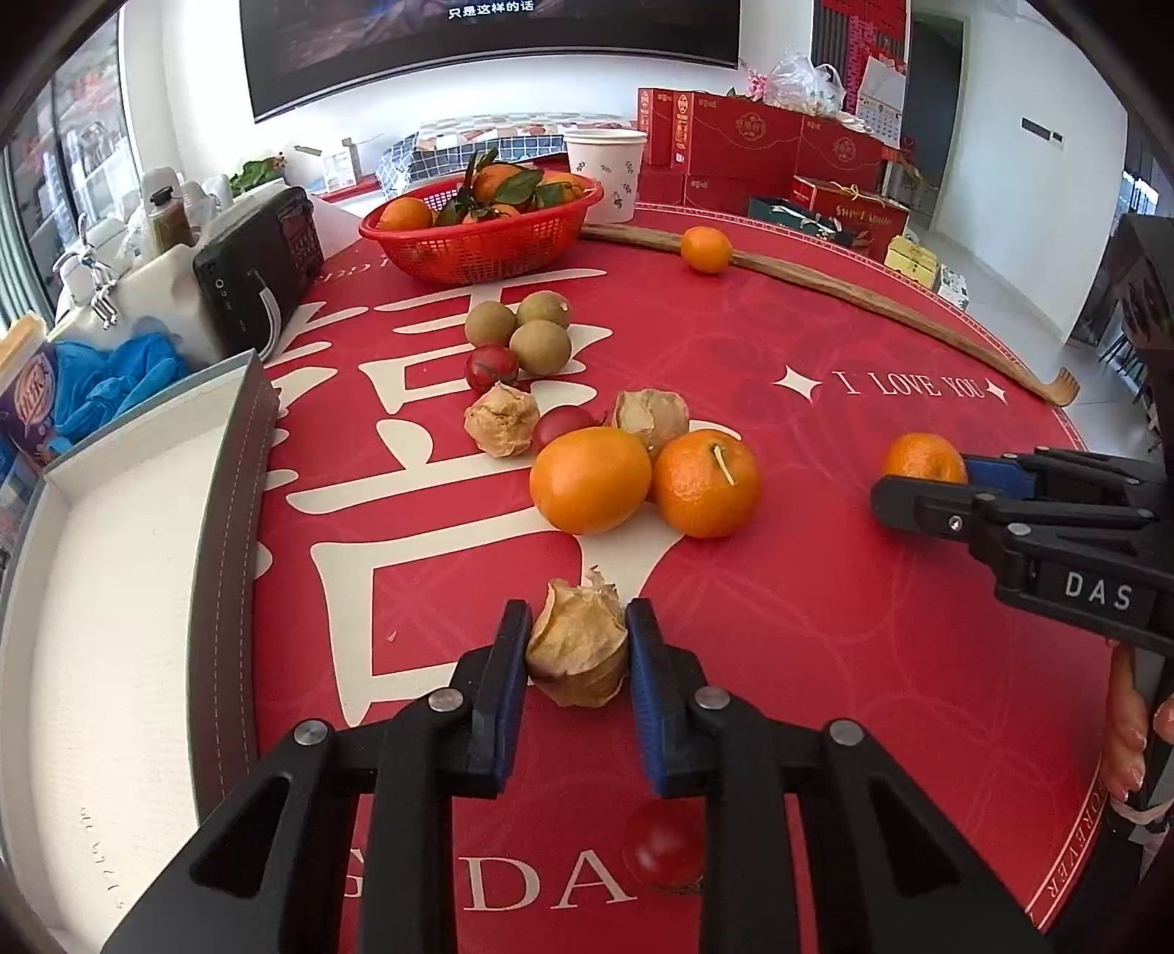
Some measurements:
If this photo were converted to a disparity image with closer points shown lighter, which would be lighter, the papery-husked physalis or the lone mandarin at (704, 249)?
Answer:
the papery-husked physalis
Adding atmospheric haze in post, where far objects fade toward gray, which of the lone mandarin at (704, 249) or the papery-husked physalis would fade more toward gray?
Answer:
the lone mandarin
